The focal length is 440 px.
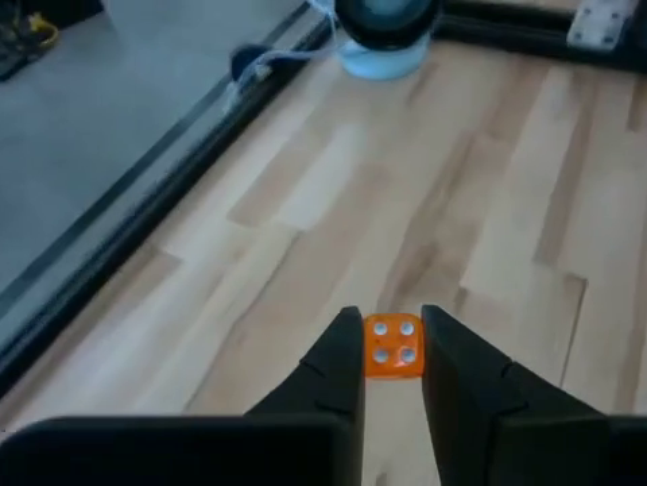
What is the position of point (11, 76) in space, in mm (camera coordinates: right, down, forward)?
(-1703, -911, 2500)

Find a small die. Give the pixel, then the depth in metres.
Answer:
(392, 347), 0.095 metres

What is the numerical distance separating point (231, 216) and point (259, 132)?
0.12 m

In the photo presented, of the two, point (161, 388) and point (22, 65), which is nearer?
point (161, 388)

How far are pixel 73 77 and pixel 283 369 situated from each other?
2.63 meters

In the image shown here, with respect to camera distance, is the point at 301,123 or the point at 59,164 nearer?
the point at 301,123

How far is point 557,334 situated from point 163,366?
289mm

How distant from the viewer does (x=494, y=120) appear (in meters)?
0.43

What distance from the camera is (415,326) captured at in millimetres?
96

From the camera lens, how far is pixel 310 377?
0.227 ft

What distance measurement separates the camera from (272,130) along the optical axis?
18.78 inches

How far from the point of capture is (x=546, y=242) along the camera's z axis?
0.34 m

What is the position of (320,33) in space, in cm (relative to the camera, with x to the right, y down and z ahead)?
(-0.3, -26.3, 54.9)

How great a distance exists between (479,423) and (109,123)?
7.727ft

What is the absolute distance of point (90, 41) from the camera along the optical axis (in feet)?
8.50

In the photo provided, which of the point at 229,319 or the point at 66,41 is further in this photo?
the point at 66,41

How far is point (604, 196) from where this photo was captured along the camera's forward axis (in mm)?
360

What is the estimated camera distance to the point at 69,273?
380 millimetres
